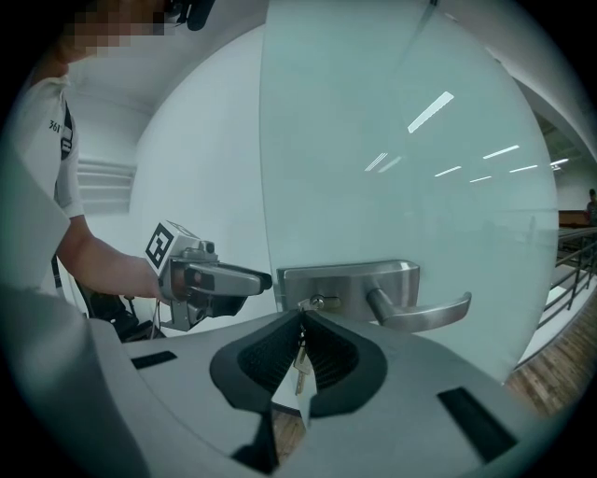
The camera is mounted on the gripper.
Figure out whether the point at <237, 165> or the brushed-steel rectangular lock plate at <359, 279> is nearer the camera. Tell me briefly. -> The brushed-steel rectangular lock plate at <359, 279> is closest.
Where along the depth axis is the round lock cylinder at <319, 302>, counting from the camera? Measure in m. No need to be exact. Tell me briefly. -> Maybe 0.15 meters.
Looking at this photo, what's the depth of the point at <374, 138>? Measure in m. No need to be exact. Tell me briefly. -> Looks like 0.14 meters.
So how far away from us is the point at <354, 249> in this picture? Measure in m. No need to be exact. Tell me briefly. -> The point at <354, 249> sits about 0.16 meters away.
